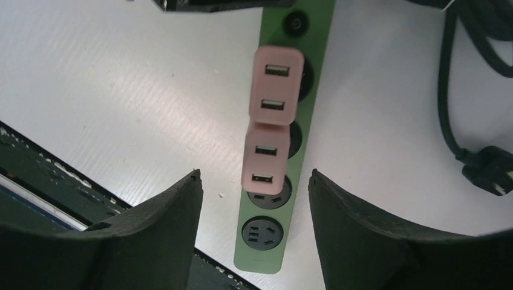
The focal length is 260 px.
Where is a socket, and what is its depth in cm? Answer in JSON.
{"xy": [262, 229], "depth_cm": 22.6}
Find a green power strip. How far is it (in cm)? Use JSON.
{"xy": [255, 261], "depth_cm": 24.3}
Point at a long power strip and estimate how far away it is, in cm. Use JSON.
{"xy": [294, 28], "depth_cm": 16.7}
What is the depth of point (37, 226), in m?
0.27
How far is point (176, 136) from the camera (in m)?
0.23
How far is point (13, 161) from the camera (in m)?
0.24
